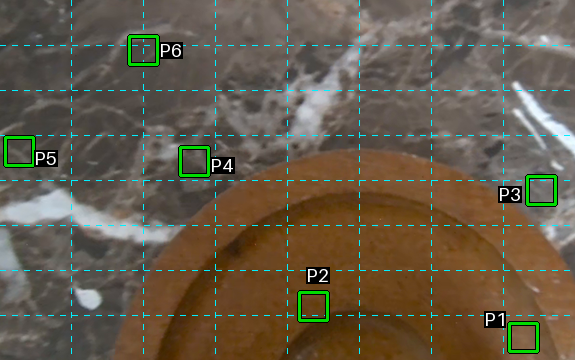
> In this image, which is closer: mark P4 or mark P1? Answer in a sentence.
Mark P1 is closer.
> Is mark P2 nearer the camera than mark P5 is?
Yes.
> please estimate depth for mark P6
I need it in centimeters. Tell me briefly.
11.8cm or so.
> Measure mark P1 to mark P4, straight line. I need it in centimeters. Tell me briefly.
About 8.4cm.
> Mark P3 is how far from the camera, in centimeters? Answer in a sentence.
It's about 10.5cm away.
